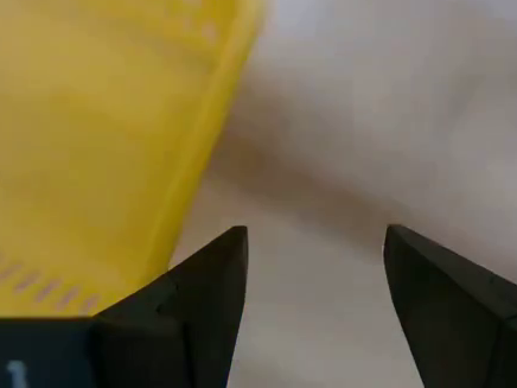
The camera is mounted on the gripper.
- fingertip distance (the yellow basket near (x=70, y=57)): 10.4 cm
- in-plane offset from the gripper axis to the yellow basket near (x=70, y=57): 8.3 cm left, 4.7 cm up
